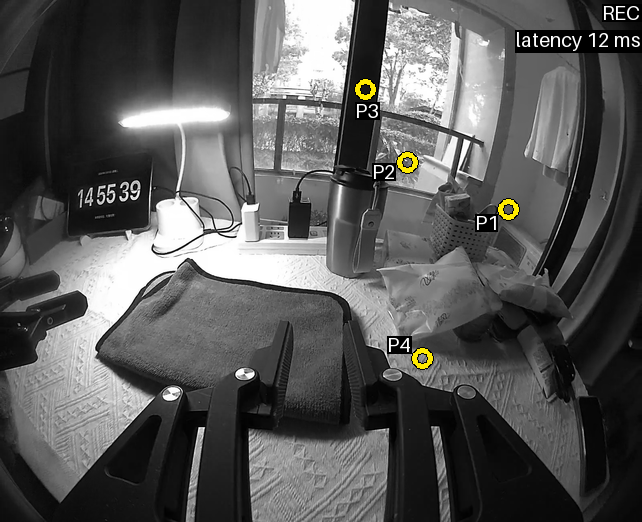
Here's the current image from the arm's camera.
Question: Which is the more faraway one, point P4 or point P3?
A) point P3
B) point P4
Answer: A)

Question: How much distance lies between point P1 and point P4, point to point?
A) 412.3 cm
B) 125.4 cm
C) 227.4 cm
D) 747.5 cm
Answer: C)

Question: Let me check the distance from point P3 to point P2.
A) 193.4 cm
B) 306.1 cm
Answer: A)

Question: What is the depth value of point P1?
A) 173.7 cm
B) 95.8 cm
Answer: A)

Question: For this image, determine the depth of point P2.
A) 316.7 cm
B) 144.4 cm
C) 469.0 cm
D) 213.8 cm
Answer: D)

